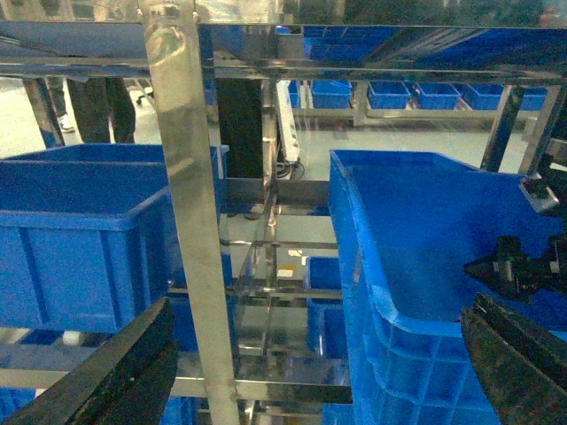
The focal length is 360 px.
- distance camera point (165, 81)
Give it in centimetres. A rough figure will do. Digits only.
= 25
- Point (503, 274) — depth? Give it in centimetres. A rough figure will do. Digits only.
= 51
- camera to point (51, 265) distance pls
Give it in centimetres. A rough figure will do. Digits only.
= 44
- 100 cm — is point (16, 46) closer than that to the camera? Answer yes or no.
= yes
